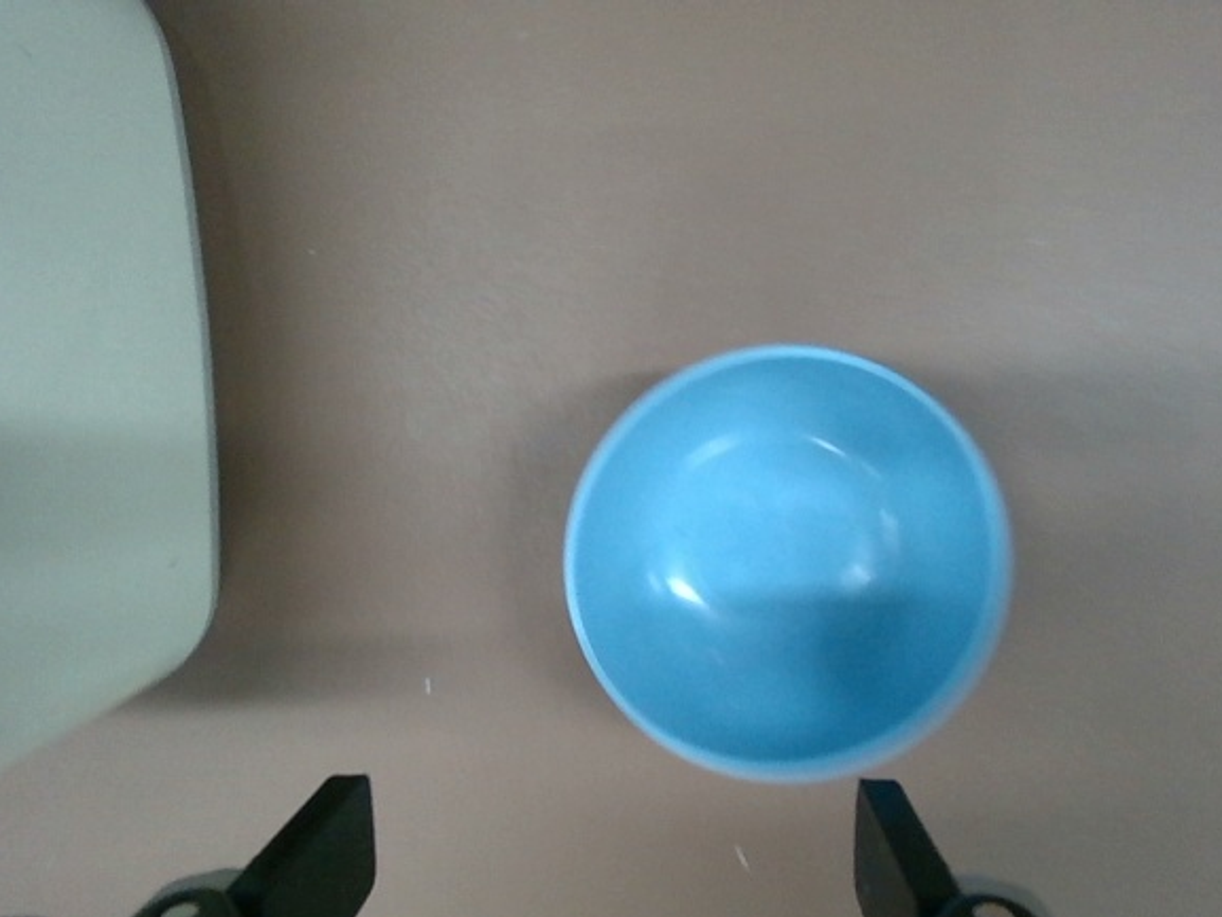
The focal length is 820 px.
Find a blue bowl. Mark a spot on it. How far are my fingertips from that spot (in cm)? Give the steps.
Where the fingertips would meet: pixel (613, 827), depth ≈ 16.4 cm
Blue bowl: pixel (788, 545), depth ≈ 28.6 cm
Ahead = object depth − fingertip depth = 28.6 − 16.4 = 12.2 cm
Right of the fingertips ≈ 5.3 cm
Down from the fingertips ≈ -5.3 cm
Total distance = √(ahead² + right² + down²) = √(12.2² + 5.3² + (-5.3)²) = 14.3 cm
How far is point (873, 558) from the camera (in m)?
0.283
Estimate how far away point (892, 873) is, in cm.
12.4
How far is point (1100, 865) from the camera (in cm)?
31.8
